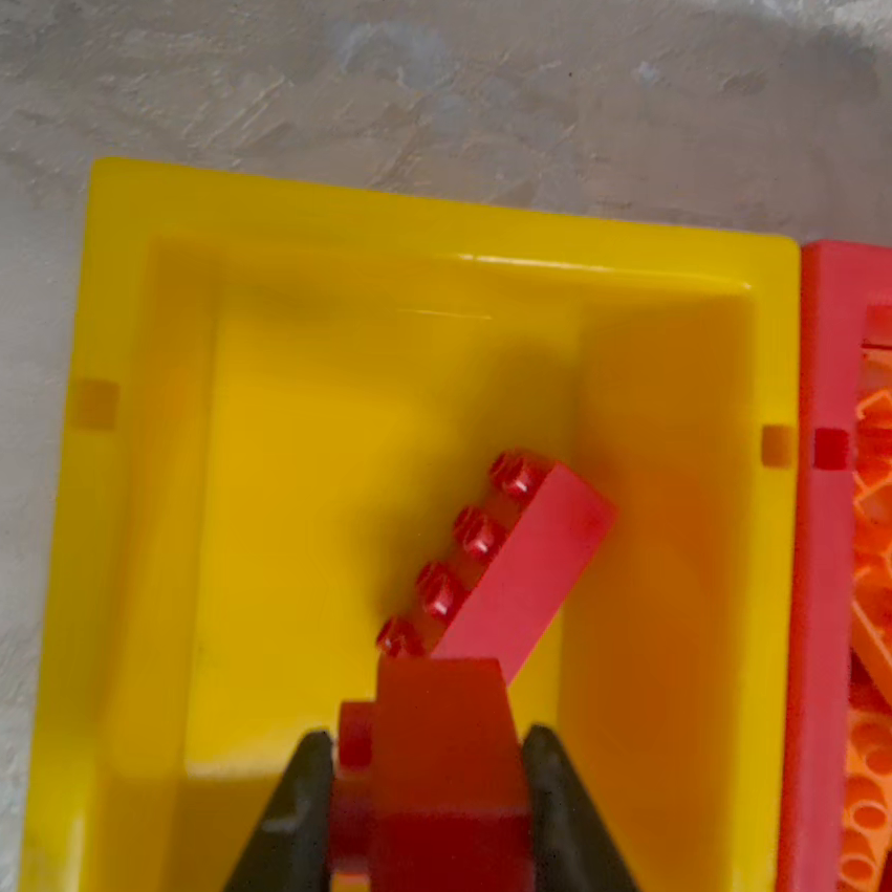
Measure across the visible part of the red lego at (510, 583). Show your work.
True size: about 2.7 cm
Endpoints: (454, 545), (556, 614)
Apparent size = sqrt((556 - 454)^2 + (614 - 545)^2) = 123 px
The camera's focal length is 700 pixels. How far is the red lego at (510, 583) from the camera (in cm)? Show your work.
Distance from the camera = focal length * true size / apparent size = 700 * 2.7 / 123 = 15.4 cm
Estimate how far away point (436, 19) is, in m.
0.195
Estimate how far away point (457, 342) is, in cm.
18.9
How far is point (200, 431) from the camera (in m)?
0.169
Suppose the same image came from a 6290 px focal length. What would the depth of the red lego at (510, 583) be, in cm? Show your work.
Distance from the camera = focal length * true size / apparent size = 6290 * 2.7 / 123 = 138.1 cm
